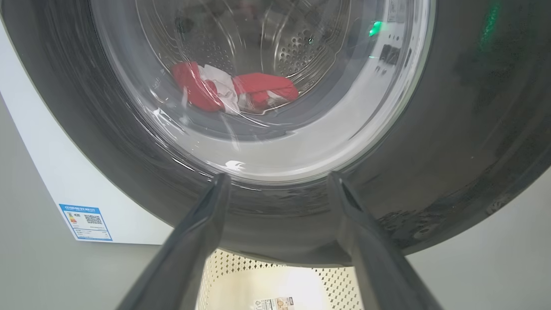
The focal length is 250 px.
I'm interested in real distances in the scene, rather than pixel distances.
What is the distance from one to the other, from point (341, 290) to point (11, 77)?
62.0 cm

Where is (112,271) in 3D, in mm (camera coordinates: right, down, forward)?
(-303, 217, 448)

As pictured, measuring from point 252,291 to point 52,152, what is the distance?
1.372ft

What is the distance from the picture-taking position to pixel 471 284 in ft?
2.152

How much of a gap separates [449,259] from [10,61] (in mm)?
1019

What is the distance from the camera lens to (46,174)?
1.186 feet

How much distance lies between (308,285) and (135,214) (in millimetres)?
382

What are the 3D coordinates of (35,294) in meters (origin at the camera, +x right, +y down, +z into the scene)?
(-0.399, 0.233, 0.387)

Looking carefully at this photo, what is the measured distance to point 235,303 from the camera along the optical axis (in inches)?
18.54

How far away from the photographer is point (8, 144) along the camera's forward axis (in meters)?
0.576

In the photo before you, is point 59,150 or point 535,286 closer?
point 59,150

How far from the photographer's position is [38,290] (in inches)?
15.45

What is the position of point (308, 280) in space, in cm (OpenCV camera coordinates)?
(7.4, 28.1, 54.2)

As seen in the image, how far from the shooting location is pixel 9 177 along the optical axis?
52.0cm

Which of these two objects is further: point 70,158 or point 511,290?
point 511,290

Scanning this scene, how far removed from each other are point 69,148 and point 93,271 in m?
0.249

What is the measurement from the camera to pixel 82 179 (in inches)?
14.61

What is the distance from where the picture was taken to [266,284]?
0.511m

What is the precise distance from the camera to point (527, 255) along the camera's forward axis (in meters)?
0.804

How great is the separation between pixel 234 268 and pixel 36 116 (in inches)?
16.60
